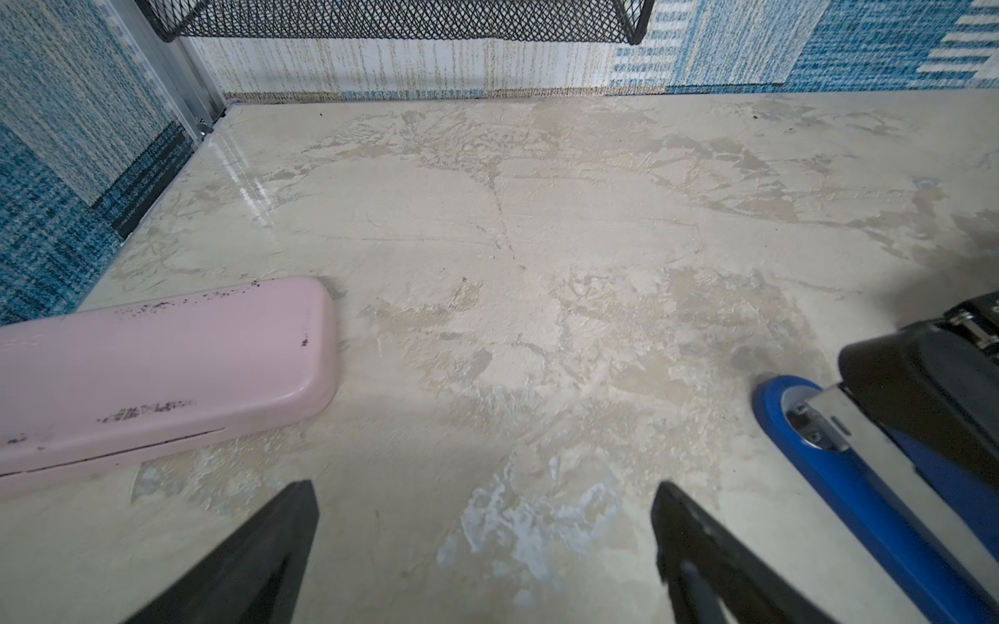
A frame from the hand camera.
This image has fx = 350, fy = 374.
If the camera image were accidentally flipped horizontally once, which side of the gripper would the blue stapler near (886, 458) be on, left or right? Answer: Left.
If the gripper pushed the blue stapler near (886, 458) sideways away from itself, which way would the blue stapler near (886, 458) slide, left or right, from the camera's view? Answer: Right.
